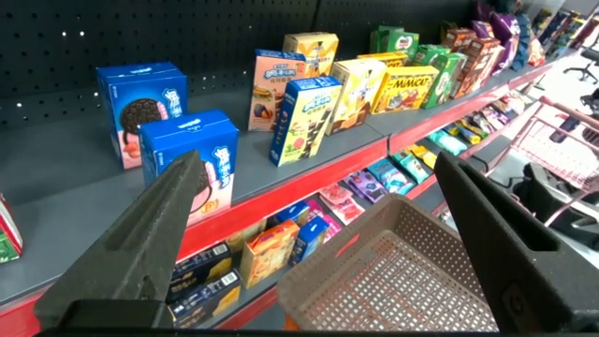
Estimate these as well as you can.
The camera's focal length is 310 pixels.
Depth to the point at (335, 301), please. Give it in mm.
535 millimeters
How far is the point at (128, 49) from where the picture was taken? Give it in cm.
53.0 centimeters
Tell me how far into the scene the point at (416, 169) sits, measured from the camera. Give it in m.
1.371 meters
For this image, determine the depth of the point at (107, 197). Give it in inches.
16.8 inches
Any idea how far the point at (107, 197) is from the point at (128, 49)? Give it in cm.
27.0 centimeters
